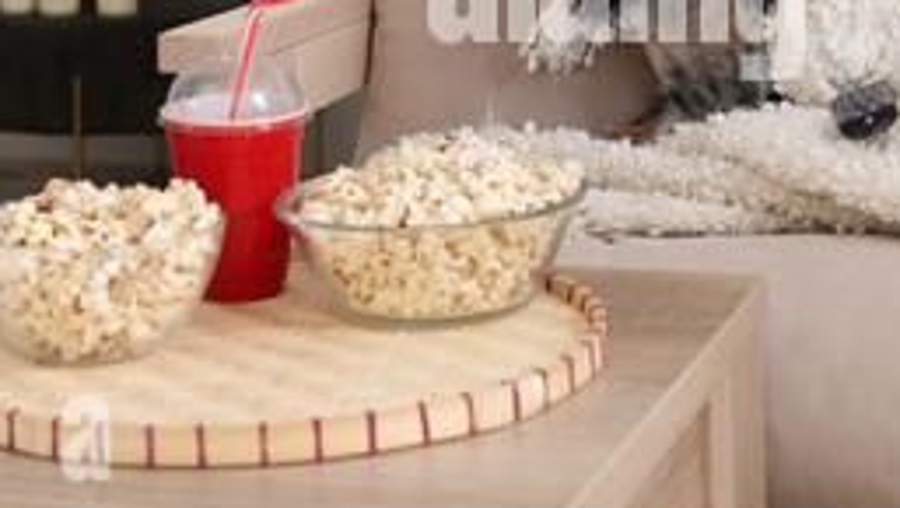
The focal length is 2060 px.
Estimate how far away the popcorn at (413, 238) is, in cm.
121.0
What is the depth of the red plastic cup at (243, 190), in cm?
128.6
